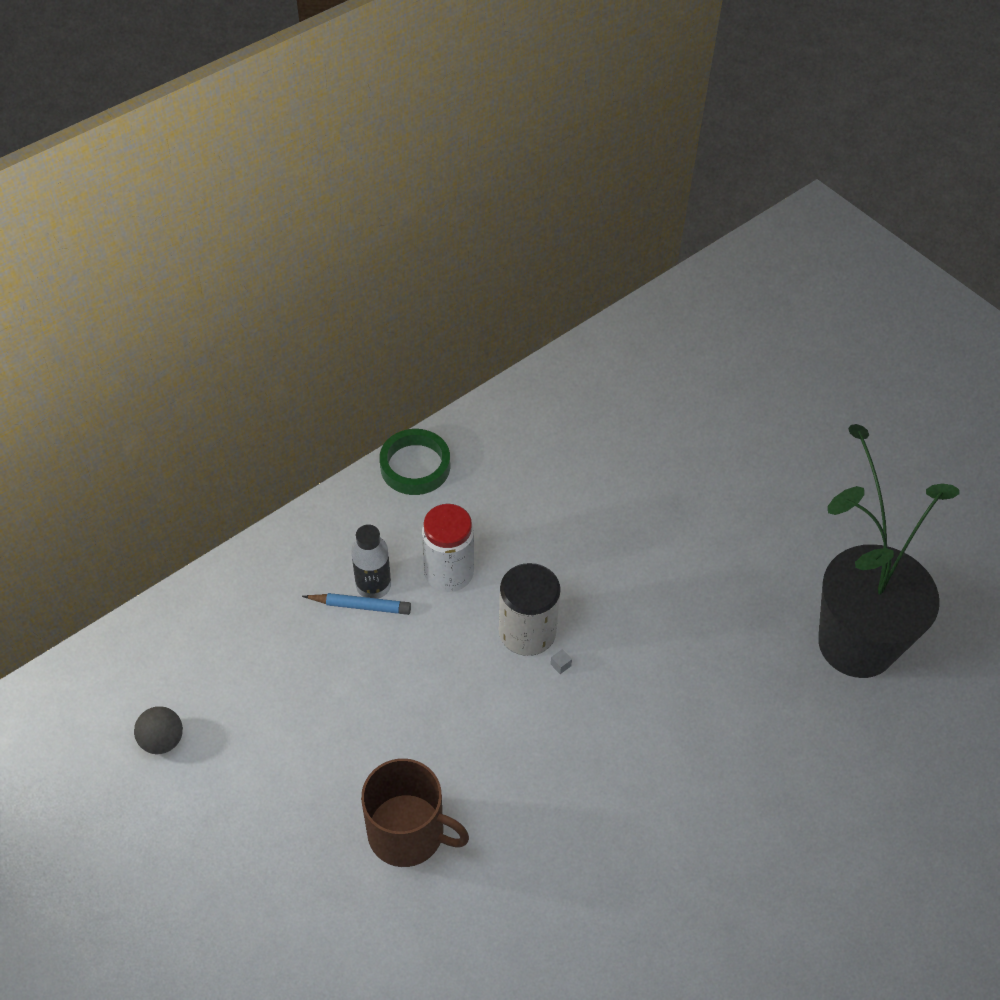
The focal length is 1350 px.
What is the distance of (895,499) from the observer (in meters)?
1.86

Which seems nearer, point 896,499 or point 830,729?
point 830,729

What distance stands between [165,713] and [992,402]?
4.069 feet

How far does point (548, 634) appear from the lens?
1.68 m

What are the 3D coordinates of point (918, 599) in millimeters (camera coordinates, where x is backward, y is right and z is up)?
(-1620, 504, -120)

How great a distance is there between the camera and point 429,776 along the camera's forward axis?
1519 millimetres

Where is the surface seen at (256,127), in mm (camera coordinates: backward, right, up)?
(-1731, -313, 479)

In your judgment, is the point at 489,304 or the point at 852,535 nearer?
the point at 852,535

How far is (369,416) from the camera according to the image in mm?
2339

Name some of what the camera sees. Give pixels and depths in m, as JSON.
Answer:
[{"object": "marker", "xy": [362, 603], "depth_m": 1.733}, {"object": "bottle", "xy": [371, 563], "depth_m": 1.687}]

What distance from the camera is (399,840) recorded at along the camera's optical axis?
4.857 ft

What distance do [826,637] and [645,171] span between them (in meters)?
1.06

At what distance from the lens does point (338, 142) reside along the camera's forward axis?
184.7 cm

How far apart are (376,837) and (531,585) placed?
0.35 meters

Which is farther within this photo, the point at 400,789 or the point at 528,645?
the point at 528,645

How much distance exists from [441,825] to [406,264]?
0.95 meters

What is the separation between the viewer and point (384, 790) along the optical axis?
5.129 feet

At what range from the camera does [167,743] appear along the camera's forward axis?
159.1 cm
